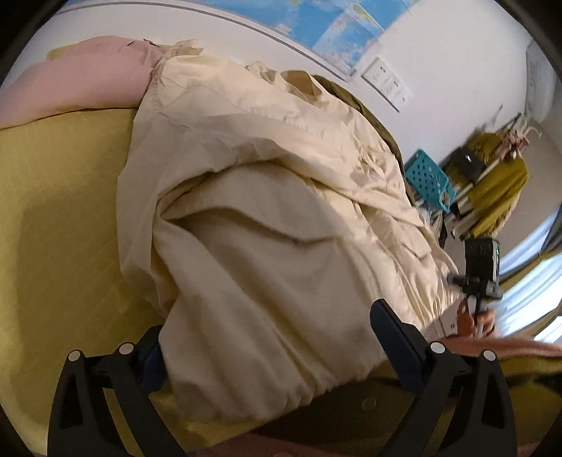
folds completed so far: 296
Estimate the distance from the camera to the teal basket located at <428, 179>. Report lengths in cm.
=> Along the camera's viewing axis, the teal basket located at <428, 179> is 74.7 cm out.
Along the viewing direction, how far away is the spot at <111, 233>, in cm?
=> The camera is separated from the spot at <111, 233> by 12.9 cm.
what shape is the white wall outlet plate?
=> rectangular
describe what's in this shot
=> A rumpled beige cloth or garment lies on a yellow-green bed, with black gripper fingers at the bottom edge and another gripper on the right.
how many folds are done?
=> 296 folds are done so far.
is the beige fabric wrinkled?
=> yes, it's wrinkled
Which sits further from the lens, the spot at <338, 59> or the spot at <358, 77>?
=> Of the spot at <358, 77> and the spot at <338, 59>, the one with the larger depth is the spot at <358, 77>.
